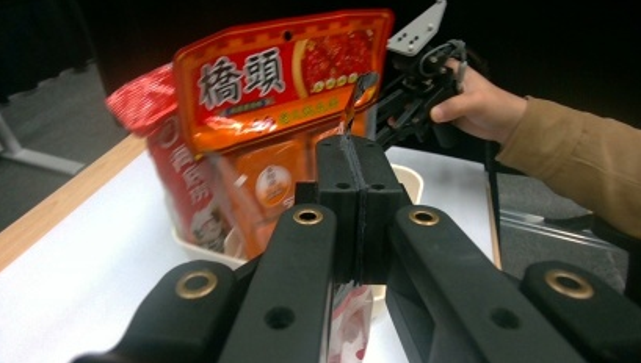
the spot at column 41, row 276 distance to camera (inches): 14.0
the spot at column 282, row 271 distance to camera (inches): 2.5
the spot at column 165, row 143 distance to camera (inches): 10.7
the spot at column 61, row 335 distance to camera (inches): 12.2
the spot at column 102, row 310 distance to camera (inches): 12.9
the spot at column 591, row 38 distance to camera (inches): 28.4
depth at the spot at column 83, row 38 (inches): 85.7
